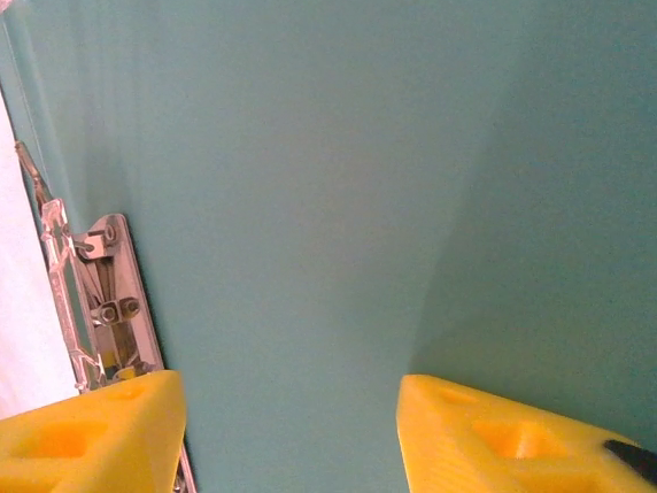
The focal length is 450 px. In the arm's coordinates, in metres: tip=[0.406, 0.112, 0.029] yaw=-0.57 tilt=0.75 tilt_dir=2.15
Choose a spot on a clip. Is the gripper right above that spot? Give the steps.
Clip: pixel (111, 297)
Spot straight below the gripper: (332, 371)
Offset right in the picture ≈ -0.080 m
Offset up in the picture ≈ 0.003 m
Picture right, in the arm's axes = (cos(yaw), sin(yaw)) = (cos(-0.57), sin(-0.57)) = (0.842, -0.540)
Picture up, in the arm's axes = (-sin(yaw), cos(yaw)) = (0.540, 0.842)
Move = offset right × picture right + offset up × picture up = -0.080 × (0.842, -0.540) + 0.003 × (0.540, 0.842) = (-0.066, 0.046) m
Target = tip + move = (0.406, 0.112) + (-0.066, 0.046) = (0.340, 0.158) m
Distance to move = √((-0.066)² + 0.046²) = 0.080 m
Lined up (within 0.02 m)? 0.080 ≥ 0.02, so no
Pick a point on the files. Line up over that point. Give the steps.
Files: pixel (255, 194)
Spot straight below the gripper: (332, 371)
Offset right in the picture ≈ -0.023 m
Offset up in the picture ≈ 0.039 m
Picture right, in the arm's axes = (cos(yaw), sin(yaw)) = (cos(-0.57), sin(-0.57)) = (0.842, -0.540)
Picture up, in the arm's axes = (-sin(yaw), cos(yaw)) = (0.540, 0.842)
Move = offset right × picture right + offset up × picture up = -0.023 × (0.842, -0.540) + 0.039 × (0.540, 0.842) = (0.002, 0.045) m
Target = tip + move = (0.406, 0.112) + (0.002, 0.045) = (0.408, 0.157) m
Distance to move = √(0.002² + 0.045²) = 0.045 m
Lined up already (within 0.02 m)? 0.045 ≥ 0.02, so no
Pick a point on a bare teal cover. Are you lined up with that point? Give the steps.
Bare teal cover: pixel (325, 148)
Spot straight below the gripper: (332, 371)
Offset right in the picture ≈ -0.001 m
Offset up in the picture ≈ 0.050 m
Picture right, in the arm's axes = (cos(yaw), sin(yaw)) = (cos(-0.57), sin(-0.57)) = (0.842, -0.540)
Picture up, in the arm's axes = (-sin(yaw), cos(yaw)) = (0.540, 0.842)
Move = offset right × picture right + offset up × picture up = -0.001 × (0.842, -0.540) + 0.050 × (0.540, 0.842) = (0.026, 0.043) m
Target = tip + move = (0.406, 0.112) + (0.026, 0.043) = (0.432, 0.155) m
Distance to move = √(0.026² + 0.043²) = 0.050 m
Lined up (within 0.02 m)? 0.050 ≥ 0.02, so no
